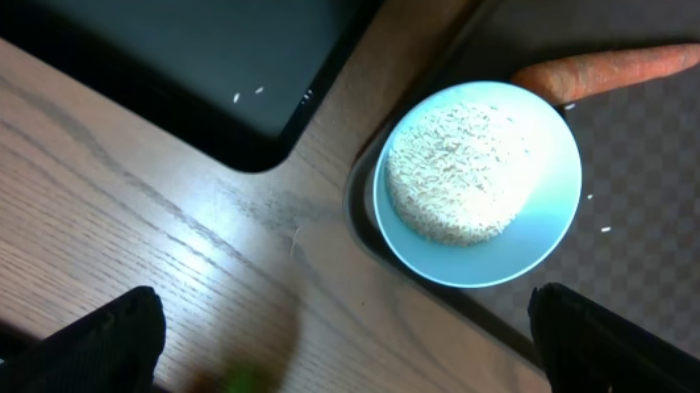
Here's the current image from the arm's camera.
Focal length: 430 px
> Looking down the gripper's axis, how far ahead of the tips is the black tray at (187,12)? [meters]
0.199 m along the approach axis.
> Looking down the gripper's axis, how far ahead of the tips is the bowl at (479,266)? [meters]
0.137 m along the approach axis.
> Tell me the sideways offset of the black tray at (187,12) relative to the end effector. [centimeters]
Probably 9.4 cm to the left.
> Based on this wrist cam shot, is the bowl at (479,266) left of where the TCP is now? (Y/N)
N.
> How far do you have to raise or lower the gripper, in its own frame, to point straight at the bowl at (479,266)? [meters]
Shift 0.105 m down.
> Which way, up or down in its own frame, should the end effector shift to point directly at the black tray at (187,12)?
Move up.
